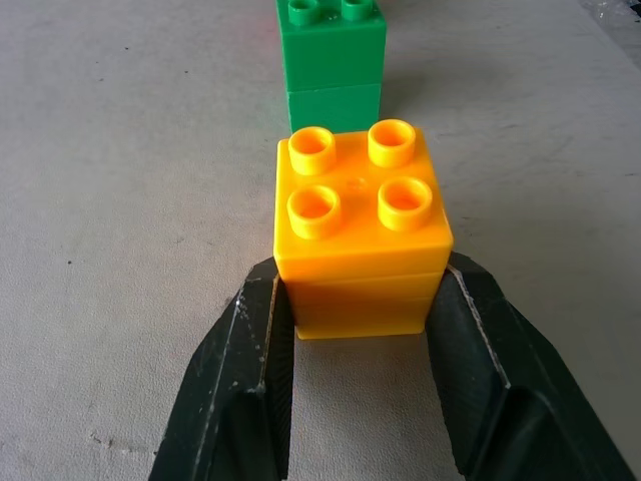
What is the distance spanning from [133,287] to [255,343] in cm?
6.2

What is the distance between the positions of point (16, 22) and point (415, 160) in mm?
239

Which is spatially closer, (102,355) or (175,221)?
(102,355)

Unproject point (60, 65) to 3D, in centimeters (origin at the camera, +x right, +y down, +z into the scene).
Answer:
(-12.1, -8.3, 18.2)

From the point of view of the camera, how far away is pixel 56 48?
19.0cm

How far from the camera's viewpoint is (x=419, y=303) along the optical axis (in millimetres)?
87

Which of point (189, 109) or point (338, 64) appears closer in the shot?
point (338, 64)

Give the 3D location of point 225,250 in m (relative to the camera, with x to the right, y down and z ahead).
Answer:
(-0.028, 0.002, 0.116)

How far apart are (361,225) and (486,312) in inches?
1.06

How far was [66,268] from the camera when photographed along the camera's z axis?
115 millimetres

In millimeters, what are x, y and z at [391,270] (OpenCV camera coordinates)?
(14, 5, 77)

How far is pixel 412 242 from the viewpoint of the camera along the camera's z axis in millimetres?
73

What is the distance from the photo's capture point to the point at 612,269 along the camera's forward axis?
106mm

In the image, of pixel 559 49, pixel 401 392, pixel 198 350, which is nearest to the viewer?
pixel 198 350

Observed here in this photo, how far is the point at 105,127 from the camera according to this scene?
153mm

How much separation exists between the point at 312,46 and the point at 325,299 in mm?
76

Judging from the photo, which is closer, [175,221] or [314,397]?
[314,397]

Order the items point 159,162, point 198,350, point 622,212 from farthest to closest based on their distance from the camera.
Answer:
point 159,162
point 622,212
point 198,350

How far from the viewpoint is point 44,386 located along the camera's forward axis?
0.315 feet

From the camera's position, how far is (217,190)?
5.13 inches

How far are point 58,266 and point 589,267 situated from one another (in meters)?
0.151

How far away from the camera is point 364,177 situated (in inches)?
3.25

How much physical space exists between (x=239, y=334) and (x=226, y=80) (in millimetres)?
134
